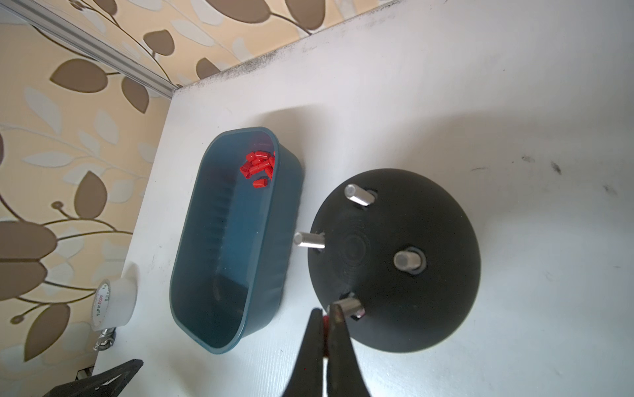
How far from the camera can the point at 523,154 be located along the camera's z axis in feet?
0.617

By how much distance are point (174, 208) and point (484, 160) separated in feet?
1.832

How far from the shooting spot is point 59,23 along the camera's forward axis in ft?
1.592

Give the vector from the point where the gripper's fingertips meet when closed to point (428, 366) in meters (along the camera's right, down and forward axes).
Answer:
(0.091, 0.087, 0.096)

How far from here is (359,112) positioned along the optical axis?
28.5 cm

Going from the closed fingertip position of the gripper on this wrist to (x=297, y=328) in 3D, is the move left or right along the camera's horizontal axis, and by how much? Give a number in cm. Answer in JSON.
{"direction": "left", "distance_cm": 3.0}

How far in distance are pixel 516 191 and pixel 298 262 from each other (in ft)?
0.760

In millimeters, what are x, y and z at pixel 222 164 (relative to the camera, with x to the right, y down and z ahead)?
(-158, -44, 351)

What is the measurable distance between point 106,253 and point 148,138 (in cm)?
31.2

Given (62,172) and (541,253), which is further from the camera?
(62,172)

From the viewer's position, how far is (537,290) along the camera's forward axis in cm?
16.6

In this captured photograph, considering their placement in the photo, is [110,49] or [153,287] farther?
[110,49]

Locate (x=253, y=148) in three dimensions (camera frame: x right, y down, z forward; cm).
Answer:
(-10.5, -6.5, 33.9)

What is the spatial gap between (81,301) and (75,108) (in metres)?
0.443

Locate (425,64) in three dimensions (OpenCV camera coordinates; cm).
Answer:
(11.7, -13.7, 25.1)

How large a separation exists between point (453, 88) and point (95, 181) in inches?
31.16

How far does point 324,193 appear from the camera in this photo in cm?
28.7

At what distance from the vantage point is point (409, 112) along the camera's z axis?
249mm

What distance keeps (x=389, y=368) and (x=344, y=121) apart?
257mm

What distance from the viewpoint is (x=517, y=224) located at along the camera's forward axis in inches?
7.10

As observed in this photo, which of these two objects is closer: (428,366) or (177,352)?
(428,366)

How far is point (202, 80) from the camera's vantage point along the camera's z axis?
54.8 centimetres

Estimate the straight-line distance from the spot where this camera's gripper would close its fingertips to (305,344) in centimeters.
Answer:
2.1

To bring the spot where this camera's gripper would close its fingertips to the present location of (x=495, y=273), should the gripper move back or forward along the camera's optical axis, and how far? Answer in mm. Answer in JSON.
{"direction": "forward", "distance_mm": 86}

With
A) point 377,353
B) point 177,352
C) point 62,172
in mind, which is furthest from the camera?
point 62,172

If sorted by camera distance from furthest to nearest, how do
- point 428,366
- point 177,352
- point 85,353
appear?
point 85,353 > point 177,352 > point 428,366

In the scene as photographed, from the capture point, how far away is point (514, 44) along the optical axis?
0.209m
